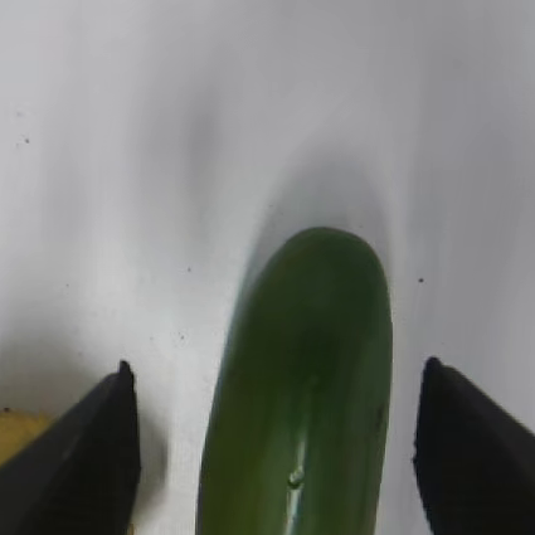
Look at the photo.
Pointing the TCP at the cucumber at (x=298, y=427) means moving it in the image down.
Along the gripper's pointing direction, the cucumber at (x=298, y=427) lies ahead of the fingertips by 1 centimetre.
